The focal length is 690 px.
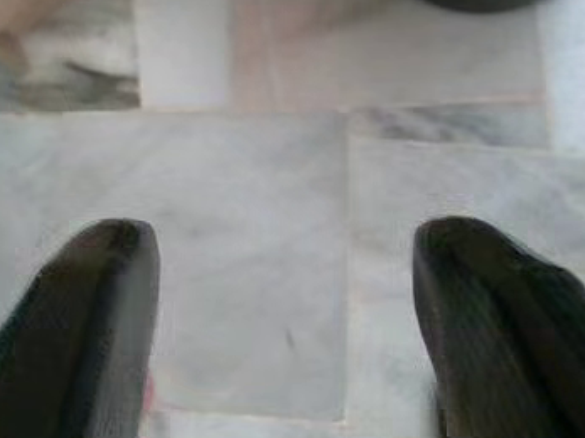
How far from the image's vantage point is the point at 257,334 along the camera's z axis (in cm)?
70.7

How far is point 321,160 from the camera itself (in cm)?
72.9

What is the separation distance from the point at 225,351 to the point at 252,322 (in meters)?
0.040

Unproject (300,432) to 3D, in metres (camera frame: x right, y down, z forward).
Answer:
(0.007, 0.208, 0.685)

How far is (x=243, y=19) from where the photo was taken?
2.540 feet

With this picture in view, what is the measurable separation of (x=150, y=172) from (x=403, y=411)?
0.362 m

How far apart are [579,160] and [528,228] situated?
83 mm

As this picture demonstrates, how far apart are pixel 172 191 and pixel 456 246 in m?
0.678

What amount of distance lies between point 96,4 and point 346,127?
0.338 meters

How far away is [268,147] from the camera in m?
0.740

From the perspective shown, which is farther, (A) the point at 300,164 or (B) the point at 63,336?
(A) the point at 300,164

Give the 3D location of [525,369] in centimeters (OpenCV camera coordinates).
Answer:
(2.2, 1.5, 6.9)

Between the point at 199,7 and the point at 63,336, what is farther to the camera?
the point at 199,7

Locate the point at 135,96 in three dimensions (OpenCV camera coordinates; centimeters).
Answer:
(-18.0, -14.0, 77.5)

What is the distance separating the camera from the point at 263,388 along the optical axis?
2.286ft

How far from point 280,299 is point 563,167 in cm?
30.6

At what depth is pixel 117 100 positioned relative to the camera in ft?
2.552

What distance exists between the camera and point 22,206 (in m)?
0.785

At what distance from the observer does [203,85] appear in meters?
0.765

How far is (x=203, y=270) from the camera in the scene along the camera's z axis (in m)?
0.727
